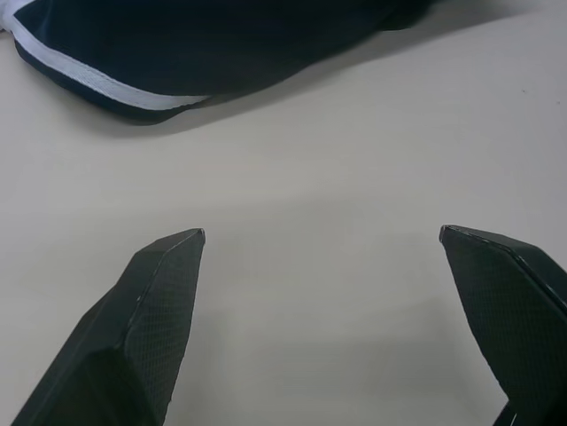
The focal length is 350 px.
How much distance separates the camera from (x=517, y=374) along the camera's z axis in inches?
2.70

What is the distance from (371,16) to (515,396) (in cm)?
18.7

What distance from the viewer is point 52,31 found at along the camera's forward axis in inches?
7.59

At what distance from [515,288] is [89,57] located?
220mm

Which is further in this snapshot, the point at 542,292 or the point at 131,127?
the point at 131,127

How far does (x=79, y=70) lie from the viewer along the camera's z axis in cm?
19.0

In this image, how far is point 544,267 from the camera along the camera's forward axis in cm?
6.6

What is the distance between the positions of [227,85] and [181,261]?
0.127m

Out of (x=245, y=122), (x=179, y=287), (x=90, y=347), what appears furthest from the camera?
(x=245, y=122)

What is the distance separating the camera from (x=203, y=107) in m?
0.194

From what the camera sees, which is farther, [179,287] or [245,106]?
[245,106]

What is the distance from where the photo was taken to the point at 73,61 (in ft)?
0.625

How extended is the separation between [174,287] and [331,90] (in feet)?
0.486

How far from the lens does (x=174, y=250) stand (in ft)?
0.257

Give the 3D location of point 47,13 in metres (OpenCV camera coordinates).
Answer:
(-0.134, -0.114, 0.196)

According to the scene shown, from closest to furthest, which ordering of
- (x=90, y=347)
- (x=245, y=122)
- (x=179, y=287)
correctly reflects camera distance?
1. (x=90, y=347)
2. (x=179, y=287)
3. (x=245, y=122)

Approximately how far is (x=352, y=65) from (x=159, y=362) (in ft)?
0.599

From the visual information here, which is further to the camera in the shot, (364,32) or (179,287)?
(364,32)

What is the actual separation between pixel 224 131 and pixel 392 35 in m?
0.112

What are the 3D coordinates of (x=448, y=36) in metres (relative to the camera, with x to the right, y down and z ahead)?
(0.094, -0.101, 0.196)

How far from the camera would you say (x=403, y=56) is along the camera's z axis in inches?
7.64

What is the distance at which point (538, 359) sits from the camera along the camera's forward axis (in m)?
0.063

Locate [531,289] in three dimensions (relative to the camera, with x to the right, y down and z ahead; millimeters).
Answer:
(46, 14, 65)
